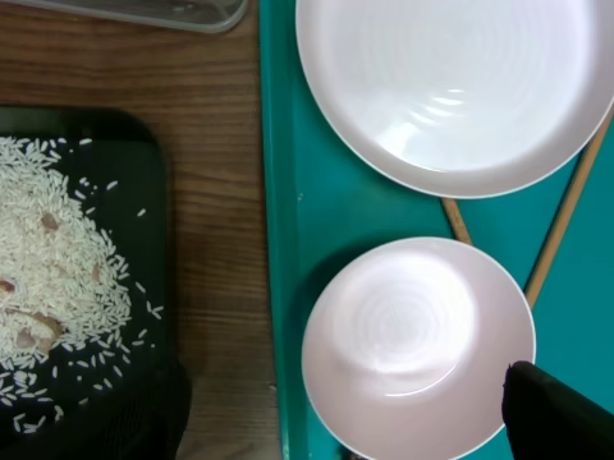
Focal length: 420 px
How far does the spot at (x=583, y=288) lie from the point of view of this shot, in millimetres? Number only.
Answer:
251
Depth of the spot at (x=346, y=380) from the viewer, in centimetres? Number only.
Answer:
23.7
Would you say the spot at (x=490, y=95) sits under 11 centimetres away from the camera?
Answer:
Nope
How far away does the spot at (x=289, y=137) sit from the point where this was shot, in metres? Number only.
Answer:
0.237
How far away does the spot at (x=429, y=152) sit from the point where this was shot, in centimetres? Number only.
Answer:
23.6
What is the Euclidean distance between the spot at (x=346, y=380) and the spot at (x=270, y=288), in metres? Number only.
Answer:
0.069
